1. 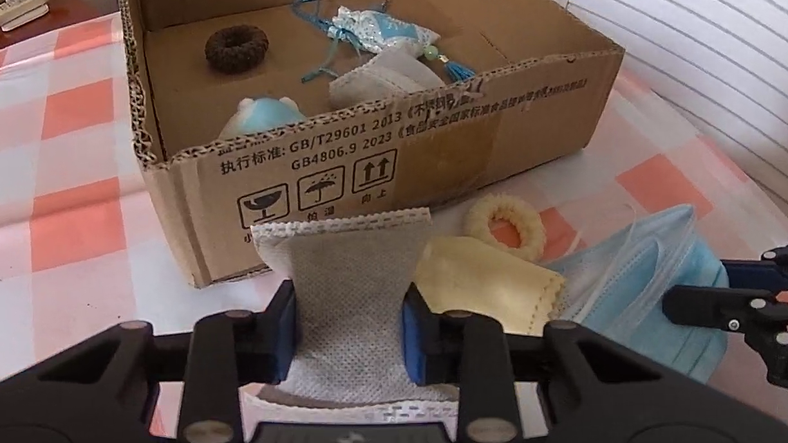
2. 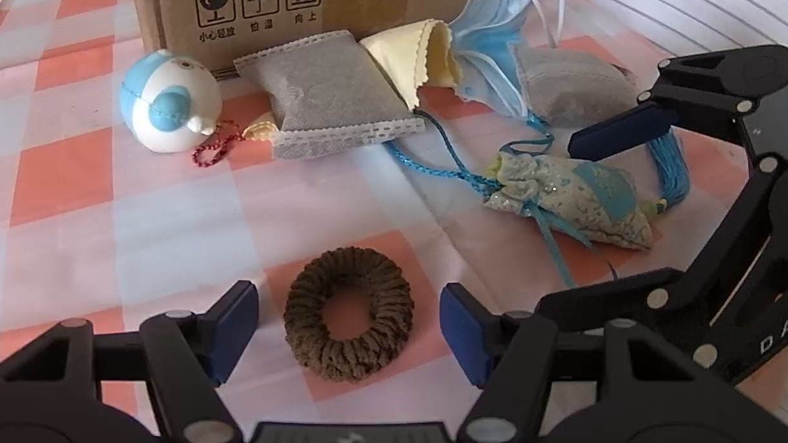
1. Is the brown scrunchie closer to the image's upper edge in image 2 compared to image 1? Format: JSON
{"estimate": "no"}
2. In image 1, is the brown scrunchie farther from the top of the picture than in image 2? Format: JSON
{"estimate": "no"}
